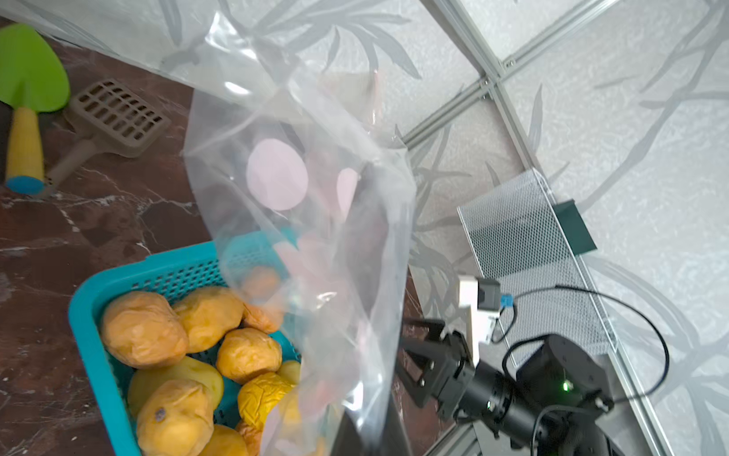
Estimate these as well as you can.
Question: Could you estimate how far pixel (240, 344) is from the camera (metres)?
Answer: ~0.368 m.

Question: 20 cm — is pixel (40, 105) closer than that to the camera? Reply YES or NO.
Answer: NO.

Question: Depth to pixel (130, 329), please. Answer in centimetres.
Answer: ~26.5 cm.

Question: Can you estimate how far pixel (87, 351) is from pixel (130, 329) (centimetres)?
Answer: ~2.9 cm.

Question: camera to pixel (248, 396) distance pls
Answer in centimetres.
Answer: ~34.4 cm.

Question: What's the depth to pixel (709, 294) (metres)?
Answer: ~0.515 m.

